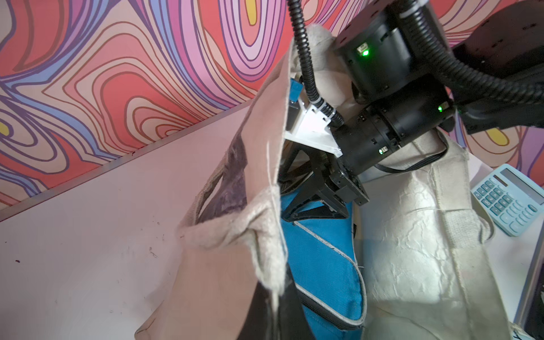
(1) How much further away from here is the surface at (494, 183) than the surface at (306, 316) in cm?
Solution: About 27.4 cm.
(2) Please identify which of the surface at (363, 20) and the surface at (240, 39) is nearest the camera.
Solution: The surface at (363, 20).
(3) How far does the surface at (403, 114) lie from the point of view of this shot in cm?
Solution: About 17.4 cm.
(4) Give the depth of the surface at (460, 176) relative to the camera. Report lengths in cm.
Solution: About 21.9 cm.
(5) How far does the camera sit from the surface at (121, 327) in cm?
Solution: About 28.6 cm.
(6) Please determine how far apart the surface at (306, 316) and the surface at (240, 39) are. Report lengths in cm.
Solution: About 52.6 cm.
